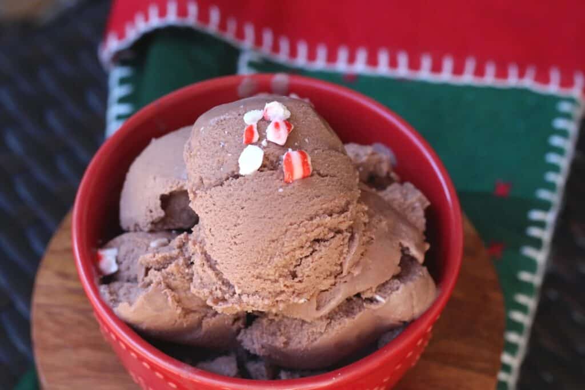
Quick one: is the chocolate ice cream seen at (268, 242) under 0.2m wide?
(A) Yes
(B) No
A
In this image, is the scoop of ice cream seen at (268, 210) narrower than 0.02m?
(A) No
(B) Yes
A
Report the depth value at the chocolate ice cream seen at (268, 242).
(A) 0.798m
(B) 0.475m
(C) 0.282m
C
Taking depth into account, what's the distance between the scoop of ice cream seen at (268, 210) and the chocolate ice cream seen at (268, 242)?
0.009m.
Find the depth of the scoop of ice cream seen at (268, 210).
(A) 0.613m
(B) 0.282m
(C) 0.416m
B
